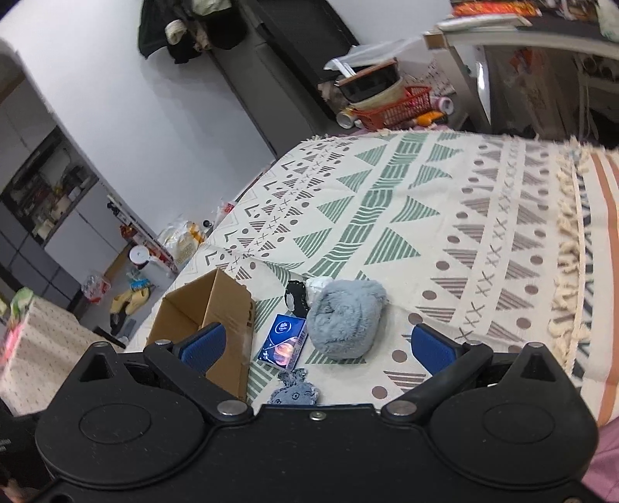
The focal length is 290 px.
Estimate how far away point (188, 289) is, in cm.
44.9
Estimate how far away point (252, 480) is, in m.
0.037
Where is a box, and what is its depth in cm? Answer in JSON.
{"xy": [282, 346], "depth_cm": 35.2}
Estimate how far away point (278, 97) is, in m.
1.382
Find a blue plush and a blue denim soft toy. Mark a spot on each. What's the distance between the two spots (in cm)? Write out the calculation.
Blue plush: at (344, 313), depth ≈ 29.1 cm
Blue denim soft toy: at (297, 392), depth ≈ 30.2 cm
Offset in the image plane ≈ 10.8 cm
Depth offset = 30.2 - 29.1 = 1.1 cm
Distance = √(offset in the image plane² + depth offset²) = √(10.8² + 1.1²) = 10.9 cm
